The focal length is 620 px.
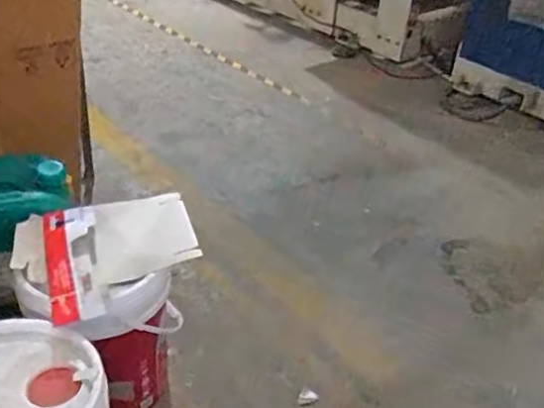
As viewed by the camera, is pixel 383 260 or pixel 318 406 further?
pixel 383 260

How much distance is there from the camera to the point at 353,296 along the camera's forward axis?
6.818ft

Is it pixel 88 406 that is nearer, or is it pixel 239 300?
pixel 88 406

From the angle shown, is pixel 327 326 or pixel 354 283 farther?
pixel 354 283

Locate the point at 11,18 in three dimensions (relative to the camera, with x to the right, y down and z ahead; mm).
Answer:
(-809, -577, 1890)

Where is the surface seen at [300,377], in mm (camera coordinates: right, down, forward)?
(81, 496, 1778)

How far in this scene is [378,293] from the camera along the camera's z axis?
2076mm

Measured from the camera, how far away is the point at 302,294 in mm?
2071

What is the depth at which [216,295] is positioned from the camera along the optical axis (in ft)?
6.61

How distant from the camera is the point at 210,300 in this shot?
1994 millimetres

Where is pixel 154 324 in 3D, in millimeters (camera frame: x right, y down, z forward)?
(-241, 246, 1258)

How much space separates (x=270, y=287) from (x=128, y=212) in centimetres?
84.4

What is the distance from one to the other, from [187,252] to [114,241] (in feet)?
0.60

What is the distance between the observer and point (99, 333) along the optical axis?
1138 mm

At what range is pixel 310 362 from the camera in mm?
1818

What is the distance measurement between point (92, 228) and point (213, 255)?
954 mm

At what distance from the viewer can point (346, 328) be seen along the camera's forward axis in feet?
6.36

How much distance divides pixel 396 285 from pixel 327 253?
0.982 ft

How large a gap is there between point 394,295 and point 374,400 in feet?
1.47

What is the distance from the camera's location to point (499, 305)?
202.3 centimetres

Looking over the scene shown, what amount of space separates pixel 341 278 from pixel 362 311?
17.3 cm

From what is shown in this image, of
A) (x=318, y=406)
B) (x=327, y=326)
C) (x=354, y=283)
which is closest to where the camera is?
(x=318, y=406)

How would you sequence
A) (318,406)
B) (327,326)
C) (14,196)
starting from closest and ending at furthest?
(14,196)
(318,406)
(327,326)
